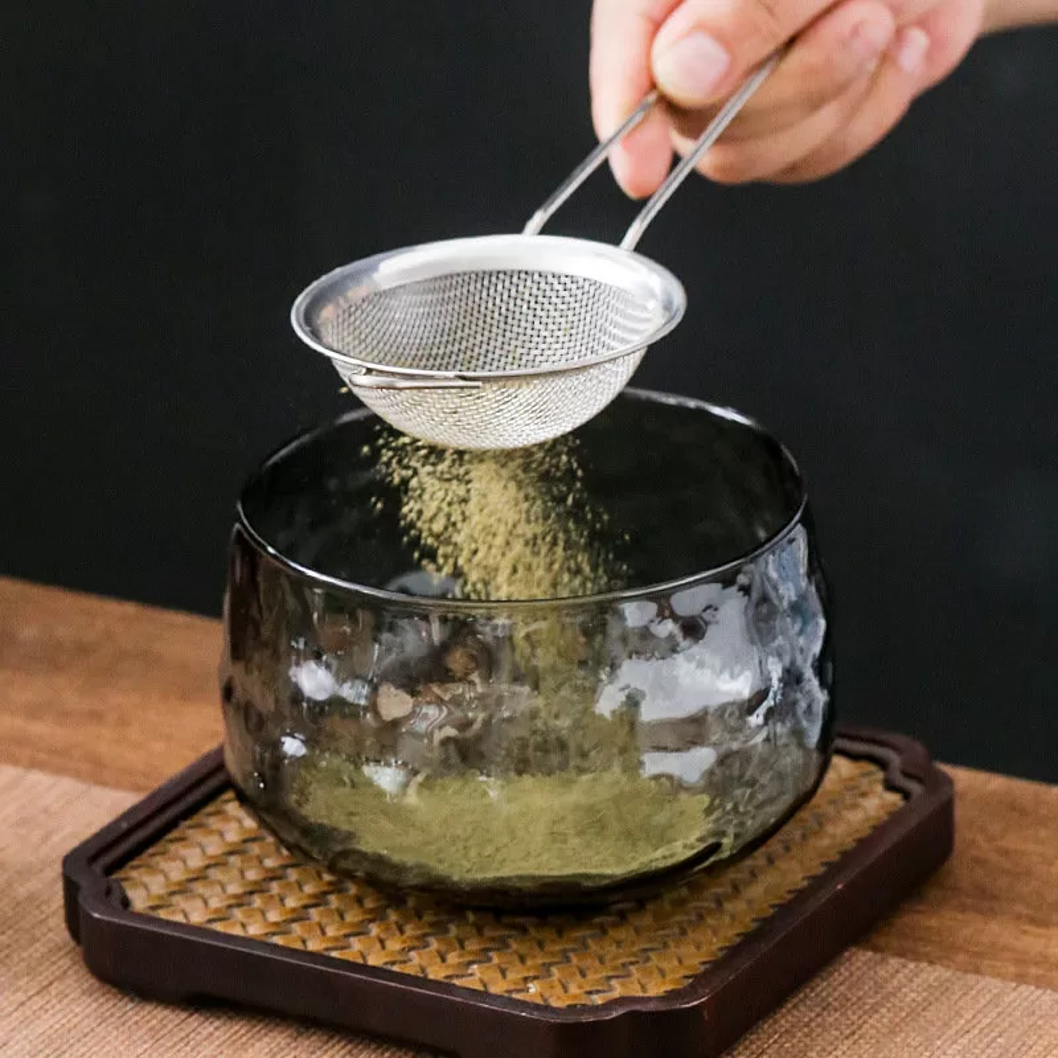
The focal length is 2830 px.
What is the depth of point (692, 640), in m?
0.547
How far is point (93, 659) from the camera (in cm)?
71.1
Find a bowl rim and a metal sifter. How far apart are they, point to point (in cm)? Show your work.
Bowl rim: pixel (525, 605), depth ≈ 53.5 cm
Metal sifter: pixel (505, 320), depth ≈ 64.2 cm
Difference across the image ≈ 6.2 cm
Depth difference = 64.2 − 53.5 = 10.7 cm
Total distance = √(difference across the image² + depth difference²) = √(6.2² + 10.7²) = 12.4 cm
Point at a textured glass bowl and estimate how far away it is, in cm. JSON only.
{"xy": [491, 693], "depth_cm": 54.1}
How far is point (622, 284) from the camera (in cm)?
61.8
